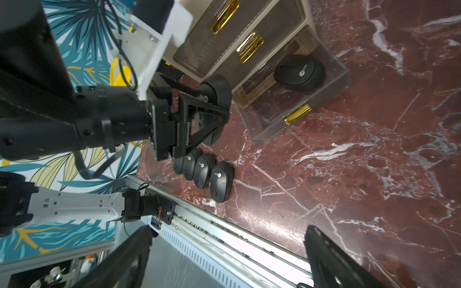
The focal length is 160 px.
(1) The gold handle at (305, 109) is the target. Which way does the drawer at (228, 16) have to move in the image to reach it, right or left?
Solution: right
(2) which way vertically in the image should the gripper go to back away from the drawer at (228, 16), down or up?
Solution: down
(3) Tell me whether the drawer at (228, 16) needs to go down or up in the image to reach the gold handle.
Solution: down
